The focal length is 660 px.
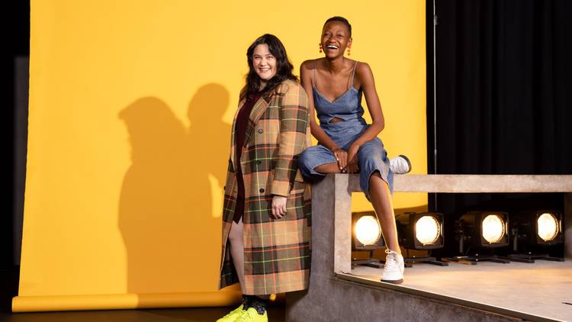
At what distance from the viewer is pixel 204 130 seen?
150 inches

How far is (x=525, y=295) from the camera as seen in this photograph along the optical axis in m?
2.30

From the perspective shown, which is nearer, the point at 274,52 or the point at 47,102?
the point at 274,52

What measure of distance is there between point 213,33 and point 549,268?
7.23 feet

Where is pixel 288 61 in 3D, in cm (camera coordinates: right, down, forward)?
(1, -44, 296)

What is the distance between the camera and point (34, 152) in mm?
3564

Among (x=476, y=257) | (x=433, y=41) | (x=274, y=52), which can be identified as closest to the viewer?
(x=274, y=52)

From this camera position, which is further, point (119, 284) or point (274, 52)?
point (119, 284)

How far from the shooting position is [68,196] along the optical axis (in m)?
3.59

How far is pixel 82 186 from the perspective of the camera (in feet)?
11.9

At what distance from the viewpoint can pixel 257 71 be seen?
9.60 ft

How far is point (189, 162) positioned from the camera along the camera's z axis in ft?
12.4

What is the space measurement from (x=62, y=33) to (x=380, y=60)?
1.89 meters

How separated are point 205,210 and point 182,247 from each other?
241 mm

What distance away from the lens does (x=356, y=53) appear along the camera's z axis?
4.11 m

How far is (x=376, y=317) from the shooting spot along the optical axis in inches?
101

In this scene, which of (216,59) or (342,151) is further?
(216,59)

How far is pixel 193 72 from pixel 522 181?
6.14 ft

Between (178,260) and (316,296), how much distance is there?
1046mm

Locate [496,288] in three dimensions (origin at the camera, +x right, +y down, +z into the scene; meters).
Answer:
(0.79, 0.48, 2.49)

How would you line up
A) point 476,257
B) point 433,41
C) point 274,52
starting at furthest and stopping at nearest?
point 433,41, point 476,257, point 274,52

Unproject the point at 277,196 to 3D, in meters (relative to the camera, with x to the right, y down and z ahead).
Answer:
(-0.04, 0.15, 2.83)

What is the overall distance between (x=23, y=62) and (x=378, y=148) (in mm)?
3311
